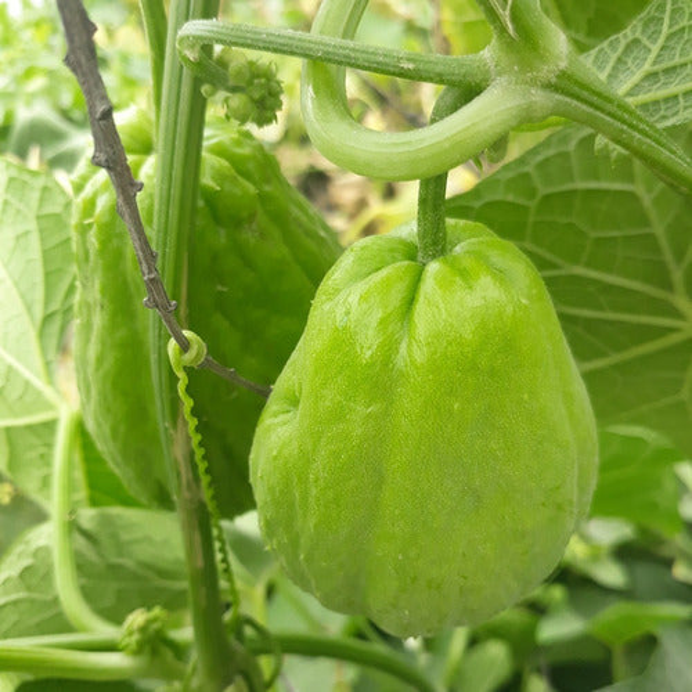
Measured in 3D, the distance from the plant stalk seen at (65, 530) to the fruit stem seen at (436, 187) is 262 millimeters.
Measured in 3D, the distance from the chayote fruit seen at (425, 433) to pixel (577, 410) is 49 millimeters.
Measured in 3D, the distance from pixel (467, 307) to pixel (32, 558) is 279 millimeters.
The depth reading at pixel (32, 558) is 610 millimeters.
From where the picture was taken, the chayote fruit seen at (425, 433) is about 408 millimeters away.
